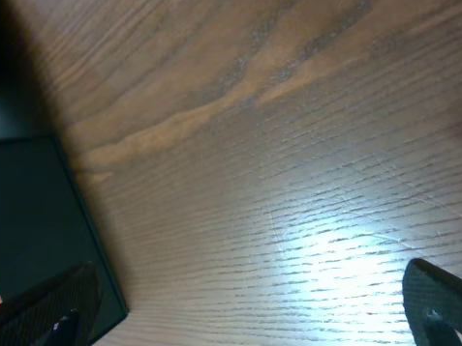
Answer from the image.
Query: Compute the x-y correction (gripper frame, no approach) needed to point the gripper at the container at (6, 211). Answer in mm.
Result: Left 182 mm; down 54 mm.
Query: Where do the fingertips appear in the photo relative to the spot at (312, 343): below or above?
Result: Above.
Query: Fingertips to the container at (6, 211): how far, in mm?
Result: 229 mm.
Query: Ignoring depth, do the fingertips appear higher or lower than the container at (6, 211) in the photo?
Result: Lower.
